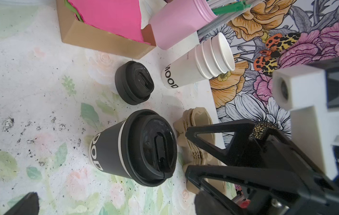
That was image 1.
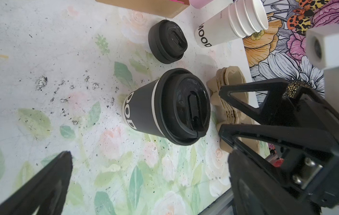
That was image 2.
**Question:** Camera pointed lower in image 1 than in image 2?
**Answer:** no

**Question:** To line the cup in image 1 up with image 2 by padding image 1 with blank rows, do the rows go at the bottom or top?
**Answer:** bottom

